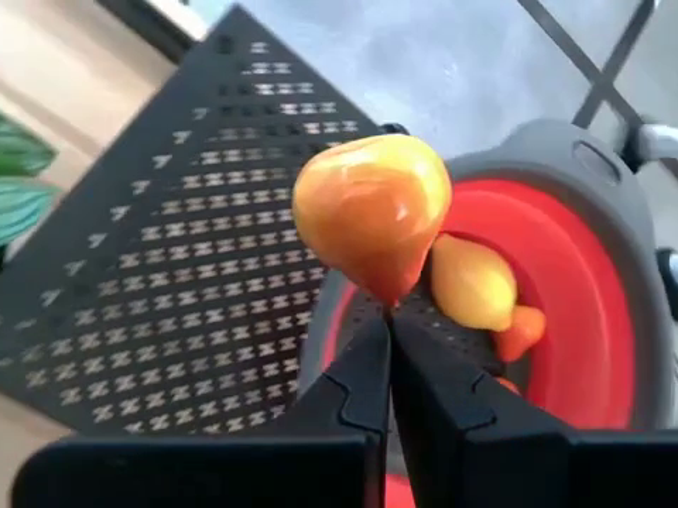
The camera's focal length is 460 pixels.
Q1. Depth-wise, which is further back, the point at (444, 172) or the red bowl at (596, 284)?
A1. The red bowl at (596, 284)

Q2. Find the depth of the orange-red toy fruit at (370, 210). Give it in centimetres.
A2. 9.4 cm

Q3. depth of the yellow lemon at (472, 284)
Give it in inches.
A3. 9.4 in

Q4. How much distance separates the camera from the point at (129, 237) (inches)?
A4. 8.6 in

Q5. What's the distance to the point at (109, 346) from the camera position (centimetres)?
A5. 21.2 cm

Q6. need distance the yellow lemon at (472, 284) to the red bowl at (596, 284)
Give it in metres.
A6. 0.070 m

